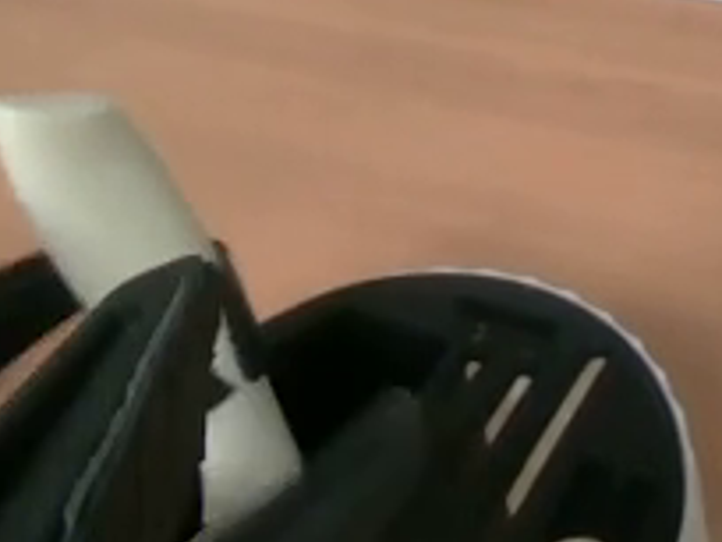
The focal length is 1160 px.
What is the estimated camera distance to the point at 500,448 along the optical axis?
0.287 meters

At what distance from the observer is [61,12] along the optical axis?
0.967 meters

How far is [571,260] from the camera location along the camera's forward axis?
0.616 meters

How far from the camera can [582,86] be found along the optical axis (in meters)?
0.727

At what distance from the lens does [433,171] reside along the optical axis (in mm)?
710

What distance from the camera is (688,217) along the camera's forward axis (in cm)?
62.0
